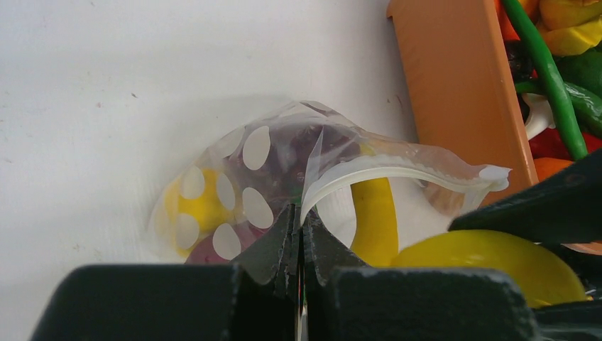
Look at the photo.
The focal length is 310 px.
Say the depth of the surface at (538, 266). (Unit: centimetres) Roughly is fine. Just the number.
14

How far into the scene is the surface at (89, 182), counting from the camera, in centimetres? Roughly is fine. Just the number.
31

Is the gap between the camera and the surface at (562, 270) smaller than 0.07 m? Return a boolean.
False

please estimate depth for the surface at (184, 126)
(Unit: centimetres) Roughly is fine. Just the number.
34

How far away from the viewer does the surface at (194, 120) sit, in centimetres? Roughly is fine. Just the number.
34

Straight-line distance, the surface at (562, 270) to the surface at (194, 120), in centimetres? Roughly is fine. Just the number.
33

